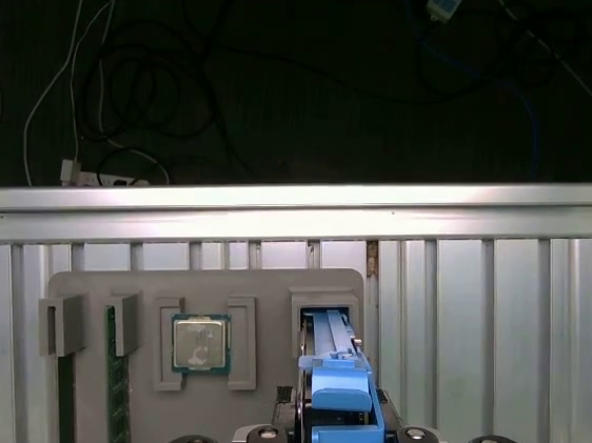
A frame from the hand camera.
Operator: Test: the square silver processor chip near <200, 336> width greater than 1.9 inches? Write 1 for yes and 0 for no.
Robot: 0
Operator: How far away from the viewer does the square silver processor chip near <200, 336> sit?
Robot: 10.3 inches.
